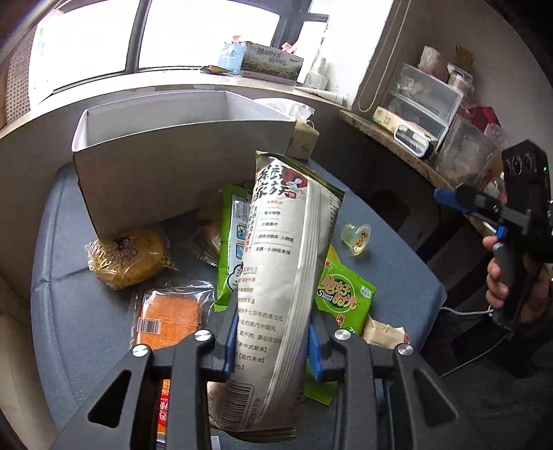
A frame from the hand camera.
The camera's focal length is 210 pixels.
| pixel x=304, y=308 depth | 90 millimeters |
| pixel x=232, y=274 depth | 183 millimeters |
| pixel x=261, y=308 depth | 86 millimeters |
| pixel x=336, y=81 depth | 668 millimeters |
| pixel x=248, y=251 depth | 102 millimeters |
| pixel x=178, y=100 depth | 306 millimeters |
